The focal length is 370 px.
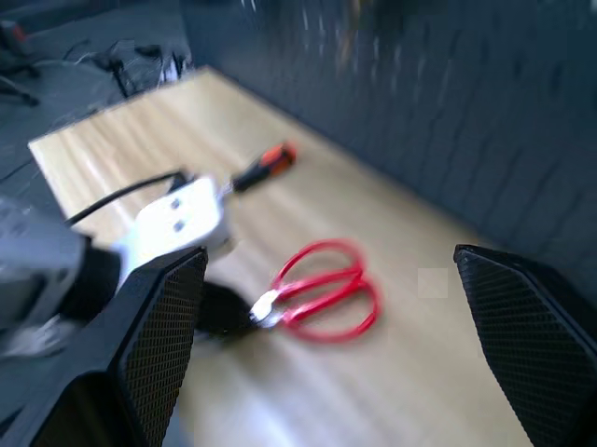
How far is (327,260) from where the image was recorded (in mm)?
332

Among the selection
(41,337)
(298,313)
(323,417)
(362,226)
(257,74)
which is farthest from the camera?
(257,74)

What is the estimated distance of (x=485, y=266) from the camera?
8.9cm

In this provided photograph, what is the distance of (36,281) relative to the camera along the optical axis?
0.582ft

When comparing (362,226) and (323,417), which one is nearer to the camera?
(323,417)

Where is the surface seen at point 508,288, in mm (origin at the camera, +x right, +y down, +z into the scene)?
(47, 14, 79)

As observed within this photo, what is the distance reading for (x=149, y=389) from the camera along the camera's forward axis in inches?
2.65

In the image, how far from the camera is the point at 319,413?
0.831 feet

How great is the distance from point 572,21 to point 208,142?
378 mm

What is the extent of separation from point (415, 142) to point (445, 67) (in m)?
0.075

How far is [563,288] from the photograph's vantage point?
7.1cm

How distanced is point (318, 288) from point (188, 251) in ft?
0.758

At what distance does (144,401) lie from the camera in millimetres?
65

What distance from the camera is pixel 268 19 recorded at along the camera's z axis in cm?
40.3

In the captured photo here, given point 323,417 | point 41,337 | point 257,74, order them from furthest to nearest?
point 257,74 → point 323,417 → point 41,337

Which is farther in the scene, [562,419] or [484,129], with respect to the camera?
[484,129]

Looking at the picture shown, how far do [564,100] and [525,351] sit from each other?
20.9cm

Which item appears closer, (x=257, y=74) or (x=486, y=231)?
(x=486, y=231)

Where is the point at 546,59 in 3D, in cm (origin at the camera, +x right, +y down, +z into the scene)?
(14.7, -9.6, 21.2)

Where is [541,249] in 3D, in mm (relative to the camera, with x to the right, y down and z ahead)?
(196, 20, 289)

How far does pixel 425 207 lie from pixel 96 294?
292mm

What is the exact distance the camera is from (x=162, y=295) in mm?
74

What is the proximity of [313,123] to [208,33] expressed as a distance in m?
0.253
